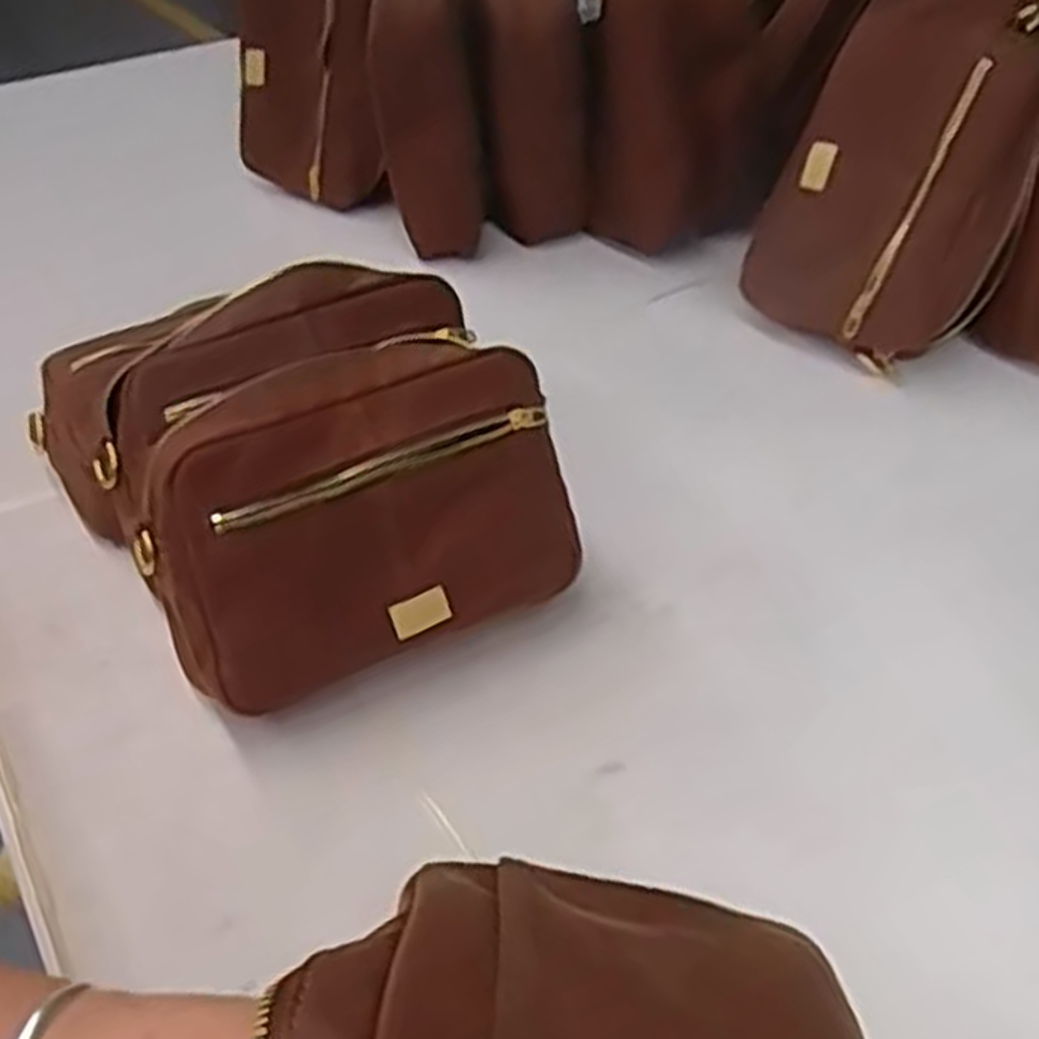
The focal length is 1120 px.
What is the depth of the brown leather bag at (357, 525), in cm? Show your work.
Edges: (137, 571), (546, 405)
Actual size: about 19.3 cm
Size in pixels = sqrt((546 - 137)^2 + (571 - 405)^2) = 441 px
Depth = focal length * actual size / size in pixels = 1120 * 19.3 / 441 = 49.0 cm
